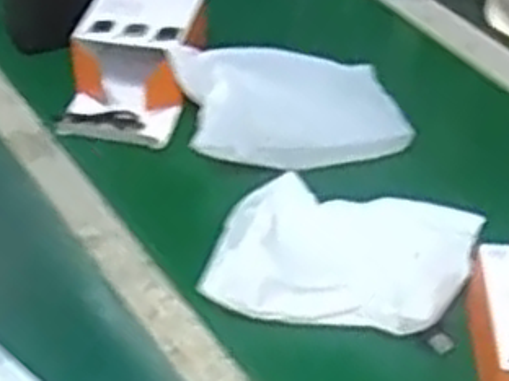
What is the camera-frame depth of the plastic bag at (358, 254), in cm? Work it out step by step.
Edges: (221, 232), (464, 285)
True span parallel to the image plane ≈ 18.7 cm
Span in the image = √((464 − 221)² + (285 − 232)²) = 249 px
Focal length ≈ 1050 px
Depth = focal length × true span / span in the image = 1050 × 18.7 / 249 = 78.9 cm
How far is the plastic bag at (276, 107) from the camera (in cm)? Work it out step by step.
Edges: (196, 127), (415, 131)
True span parallel to the image plane ≈ 18.9 cm
Span in the image = √((415 − 196)² + (131 − 127)²) = 219 px
Depth = focal length × true span / span in the image = 1050 × 18.9 / 219 = 90.6 cm
